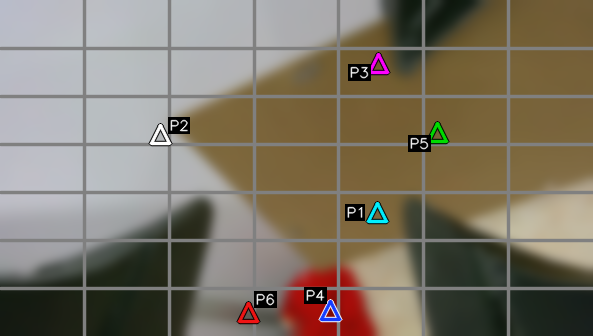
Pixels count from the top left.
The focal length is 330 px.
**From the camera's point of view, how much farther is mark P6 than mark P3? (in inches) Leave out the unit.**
20.7

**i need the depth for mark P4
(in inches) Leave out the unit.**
25.1

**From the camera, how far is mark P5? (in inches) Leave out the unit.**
11.2

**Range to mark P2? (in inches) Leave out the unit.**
23.1

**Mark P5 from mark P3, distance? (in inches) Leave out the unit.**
3.7

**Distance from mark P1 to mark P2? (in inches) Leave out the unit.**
16.2

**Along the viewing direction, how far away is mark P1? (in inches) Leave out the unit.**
14.0

